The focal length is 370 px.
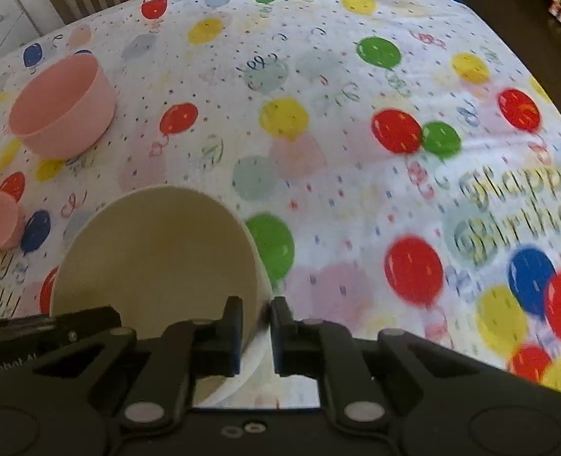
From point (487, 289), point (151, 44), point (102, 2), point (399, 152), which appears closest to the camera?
point (487, 289)

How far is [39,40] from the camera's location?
45.5 cm

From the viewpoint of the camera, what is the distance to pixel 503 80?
29.6 centimetres

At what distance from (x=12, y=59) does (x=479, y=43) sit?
0.66m

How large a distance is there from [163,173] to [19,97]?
19.8cm

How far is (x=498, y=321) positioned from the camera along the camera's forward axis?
207mm

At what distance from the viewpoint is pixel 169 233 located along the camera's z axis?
17.2cm

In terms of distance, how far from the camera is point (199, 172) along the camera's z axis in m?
0.29

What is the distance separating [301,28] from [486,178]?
246mm

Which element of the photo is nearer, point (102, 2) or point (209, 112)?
point (209, 112)

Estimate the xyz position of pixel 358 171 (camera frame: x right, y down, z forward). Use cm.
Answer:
(5.8, -4.1, 27.0)

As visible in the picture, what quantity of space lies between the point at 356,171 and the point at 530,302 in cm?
15.9

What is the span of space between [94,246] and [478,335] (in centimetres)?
22.7

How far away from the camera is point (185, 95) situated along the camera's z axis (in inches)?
13.20

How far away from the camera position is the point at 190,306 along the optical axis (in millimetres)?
174

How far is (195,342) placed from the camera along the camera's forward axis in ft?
0.29

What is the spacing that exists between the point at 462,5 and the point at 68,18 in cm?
121.3

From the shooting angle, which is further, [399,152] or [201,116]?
[201,116]

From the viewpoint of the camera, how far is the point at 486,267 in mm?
225

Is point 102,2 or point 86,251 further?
point 102,2

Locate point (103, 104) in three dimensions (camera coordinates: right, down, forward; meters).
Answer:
(-0.164, -0.116, 0.308)

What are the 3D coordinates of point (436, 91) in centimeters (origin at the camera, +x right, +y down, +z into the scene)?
(14.1, -12.1, 29.9)

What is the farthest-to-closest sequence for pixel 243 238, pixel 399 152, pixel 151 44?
pixel 151 44 > pixel 399 152 > pixel 243 238
